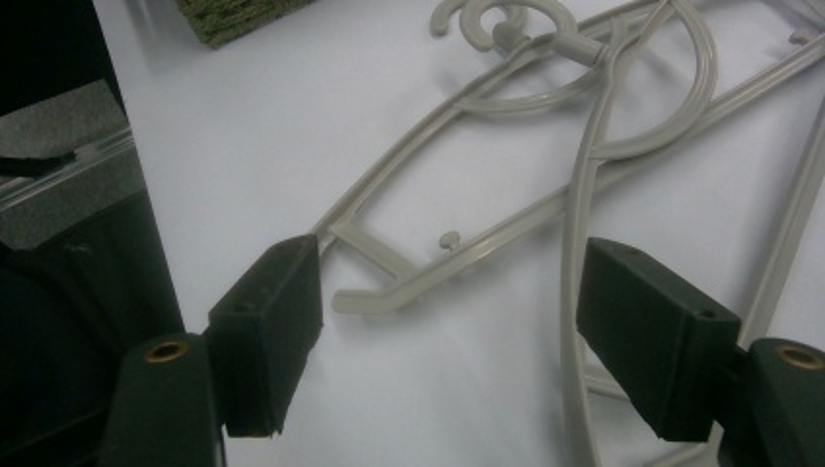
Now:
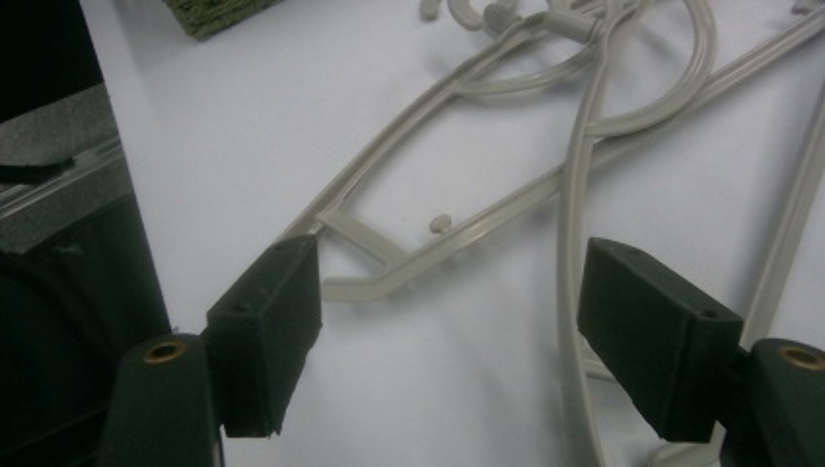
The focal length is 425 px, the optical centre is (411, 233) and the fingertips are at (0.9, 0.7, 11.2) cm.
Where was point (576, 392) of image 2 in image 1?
[577, 402]
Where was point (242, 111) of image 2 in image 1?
[255, 121]
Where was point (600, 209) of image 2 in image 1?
[603, 227]
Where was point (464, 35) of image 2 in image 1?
[474, 54]
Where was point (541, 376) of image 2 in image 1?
[544, 389]
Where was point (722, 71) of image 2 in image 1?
[724, 96]
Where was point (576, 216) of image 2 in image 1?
[580, 235]
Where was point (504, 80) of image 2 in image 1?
[513, 100]
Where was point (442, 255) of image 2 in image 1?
[451, 271]
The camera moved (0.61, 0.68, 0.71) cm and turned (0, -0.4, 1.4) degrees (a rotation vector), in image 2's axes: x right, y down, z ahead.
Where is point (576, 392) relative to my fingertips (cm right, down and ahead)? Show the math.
In image 1: (577, 402)
Lens distortion: small
With the camera's turn undone = (577, 402) rotated by (0, 0.4, -1.4) degrees = (585, 398)
Shift in x = 585 − 576 = 9 px, too small to triangulate
Depth ≈ 15.7 cm
Right of the camera = (x − centre x) × depth / focal length = (576 − 411) × 15.7 / 425 = 6.1 cm
Down from the camera = (y − centre y) × depth / focal length = (392 − 233) × 15.7 / 425 = 5.9 cm
From the fingertips = (right, down, depth) − fingertips = (6.1, 5.9, 15.7) − (0.9, 0.7, 11.2) = (5.2, 5.2, 4.5) cm
Would the fingertips close on that exact spot? no
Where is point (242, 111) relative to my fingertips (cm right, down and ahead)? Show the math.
In image 1: (255, 121)
Lens distortion: small
With the camera's turn undone = (255, 121) rotated by (0, 0.4, -1.4) degrees = (256, 125)
Shift in x = 256 − 242 = 14 px
Pixels from centre = 256 − 411 = -155 px
Depth = (focal length × move right − pixels from centre × move ahead) / shift = (425 × 0.61 − (-155) × 0.71) / 14 = (259.25 − (-110.05)) / 14 = 369.3 / 14 = 26.4 cm
Right of the camera = (x − centre x) × depth / focal length = (242 − 411) × 26.4 / 425 = -10.5 cm
Down from the camera = (y − centre y) × depth / focal length = (111 − 233) × 26.4 / 425 = -7.6 cm
From the fingertips = (right, down, depth) − fingertips = (-10.5, -7.6, 26.4) − (0.9, 0.7, 11.2) = (-11.4, -8.3, 15.2) cm
Would the fingertips close on that exact spot? no
